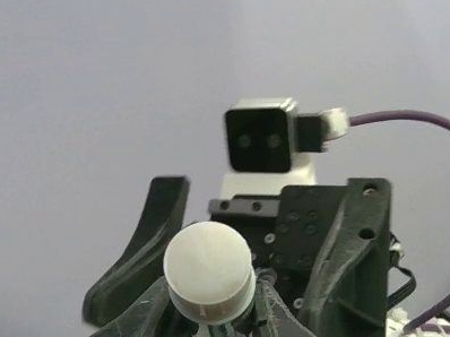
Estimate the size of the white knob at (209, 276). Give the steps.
Physical size ≈ 2.2 cm
Edges: (201, 222), (217, 323)
Apparent size = √((217 - 201)² + (323 - 222)²) = 102 px
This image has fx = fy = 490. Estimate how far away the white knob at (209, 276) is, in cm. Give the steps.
Distance = focal length × physical size / apparent size = 490 × 2.2 / 102 = 10.6 cm
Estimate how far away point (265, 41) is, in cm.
77.5
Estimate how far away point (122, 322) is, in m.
0.104
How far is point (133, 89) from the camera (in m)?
0.778
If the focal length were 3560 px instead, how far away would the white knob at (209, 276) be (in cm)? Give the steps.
Distance = focal length × physical size / apparent size = 3560 × 2.2 / 102 = 76.8 cm
